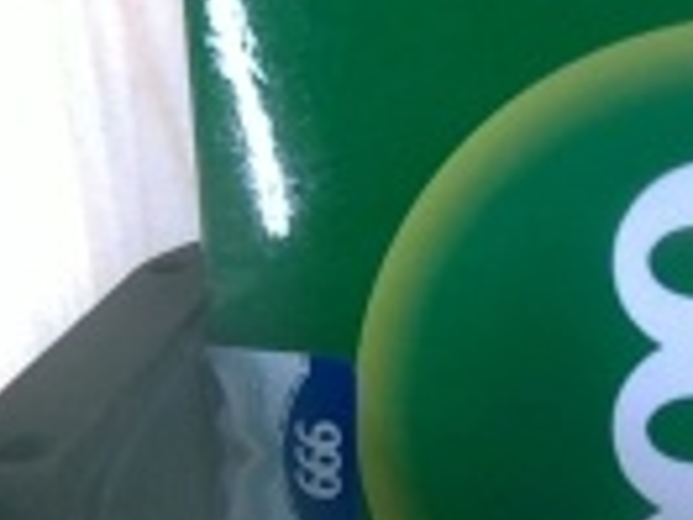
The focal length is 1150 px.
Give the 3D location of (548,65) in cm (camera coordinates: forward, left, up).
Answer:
(7.2, -1.3, 1.2)

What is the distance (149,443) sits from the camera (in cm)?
7.7

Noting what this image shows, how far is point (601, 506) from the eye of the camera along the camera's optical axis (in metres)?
0.08

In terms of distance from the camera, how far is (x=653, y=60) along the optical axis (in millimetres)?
70

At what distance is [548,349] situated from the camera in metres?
0.08

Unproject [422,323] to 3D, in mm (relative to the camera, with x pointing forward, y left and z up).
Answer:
(78, -5, -4)

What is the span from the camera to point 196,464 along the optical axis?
0.274 feet

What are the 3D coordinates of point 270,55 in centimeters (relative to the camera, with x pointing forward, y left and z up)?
(7.8, 0.5, 1.3)

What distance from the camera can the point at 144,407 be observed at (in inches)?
3.03

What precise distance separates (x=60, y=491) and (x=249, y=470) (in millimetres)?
18

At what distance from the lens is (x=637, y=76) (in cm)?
7.1

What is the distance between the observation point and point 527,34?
2.84 inches

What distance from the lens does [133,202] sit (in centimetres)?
22.1

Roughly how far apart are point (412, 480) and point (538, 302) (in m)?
0.02
